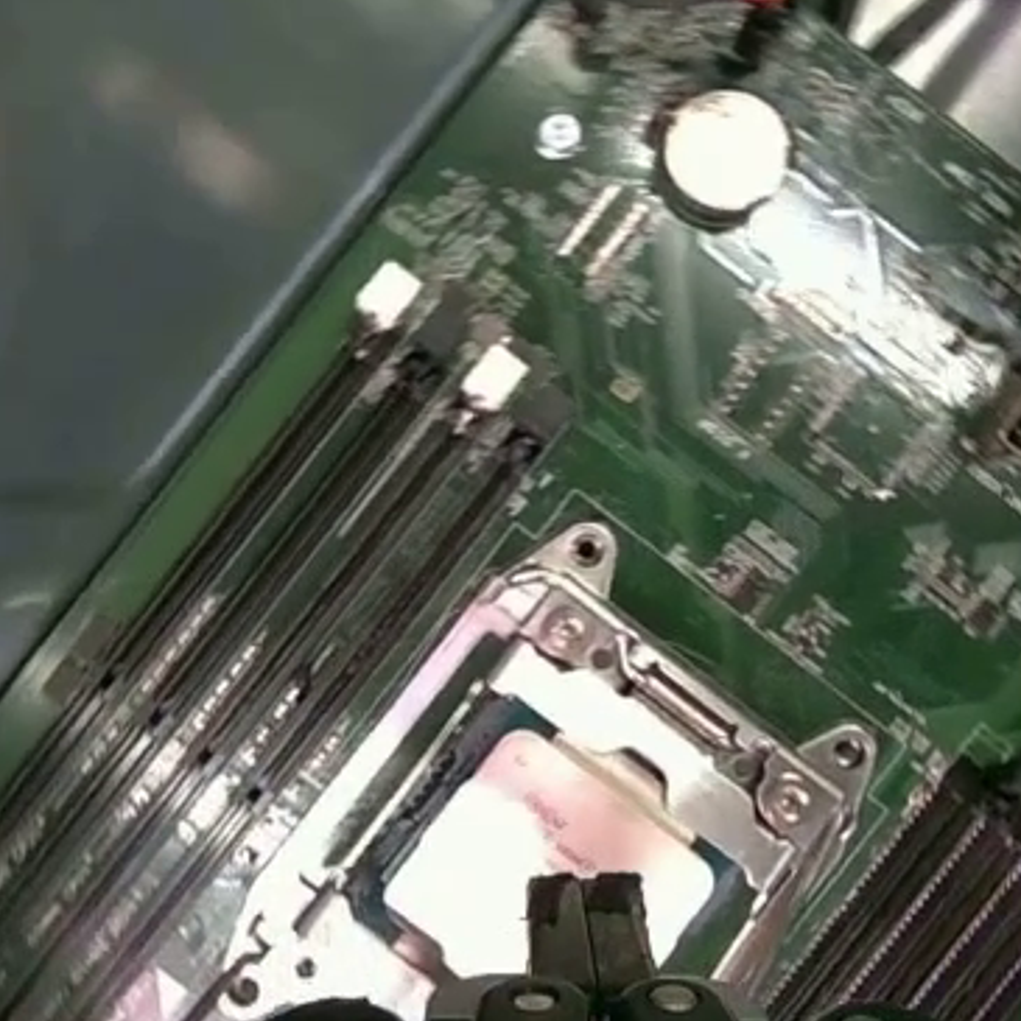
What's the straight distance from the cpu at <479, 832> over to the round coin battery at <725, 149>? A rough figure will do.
12 centimetres
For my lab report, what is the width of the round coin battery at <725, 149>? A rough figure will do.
2 centimetres
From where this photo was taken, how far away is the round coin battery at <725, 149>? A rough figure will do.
18 centimetres
